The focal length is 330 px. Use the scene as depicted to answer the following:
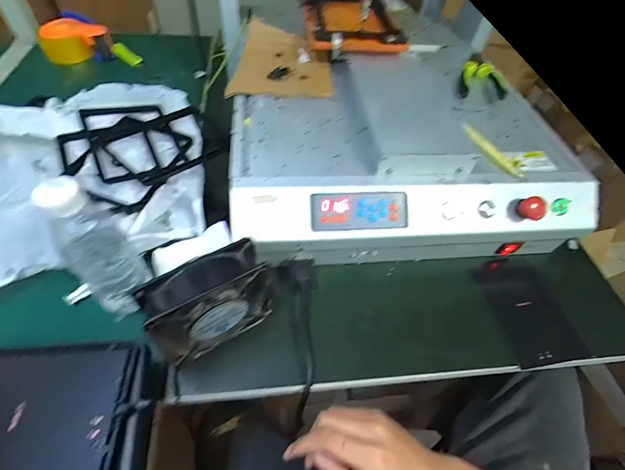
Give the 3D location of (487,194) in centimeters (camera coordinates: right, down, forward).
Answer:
(20.6, -4.8, 39.0)

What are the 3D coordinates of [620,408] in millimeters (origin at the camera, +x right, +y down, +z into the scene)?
(655, 369, 707)

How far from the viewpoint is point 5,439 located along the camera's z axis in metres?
0.275

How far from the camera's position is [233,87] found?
0.478 metres

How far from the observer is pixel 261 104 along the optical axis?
0.467 m

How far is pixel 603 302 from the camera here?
425 millimetres

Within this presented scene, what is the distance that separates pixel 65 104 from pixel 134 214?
229mm

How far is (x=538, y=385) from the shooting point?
465 mm

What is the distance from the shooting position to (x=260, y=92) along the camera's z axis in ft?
1.579

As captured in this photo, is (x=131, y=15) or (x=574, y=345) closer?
(x=574, y=345)

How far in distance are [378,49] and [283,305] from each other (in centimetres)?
42.7

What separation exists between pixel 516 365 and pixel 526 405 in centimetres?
13.5

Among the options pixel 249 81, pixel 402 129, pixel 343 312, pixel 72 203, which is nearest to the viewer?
pixel 72 203

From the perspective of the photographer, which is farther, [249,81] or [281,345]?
[249,81]

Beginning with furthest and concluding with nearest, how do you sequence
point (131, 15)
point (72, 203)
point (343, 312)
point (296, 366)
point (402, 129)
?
point (131, 15)
point (402, 129)
point (343, 312)
point (296, 366)
point (72, 203)

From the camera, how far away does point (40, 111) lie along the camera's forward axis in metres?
0.471

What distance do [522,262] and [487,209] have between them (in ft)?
0.395

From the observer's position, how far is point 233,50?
1.949 ft

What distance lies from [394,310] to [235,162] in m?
0.274

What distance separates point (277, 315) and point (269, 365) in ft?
0.189

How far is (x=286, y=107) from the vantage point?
467 millimetres

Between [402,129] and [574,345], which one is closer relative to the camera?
[574,345]

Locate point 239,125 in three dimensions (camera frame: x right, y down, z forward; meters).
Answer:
(-0.096, -0.145, 0.437)
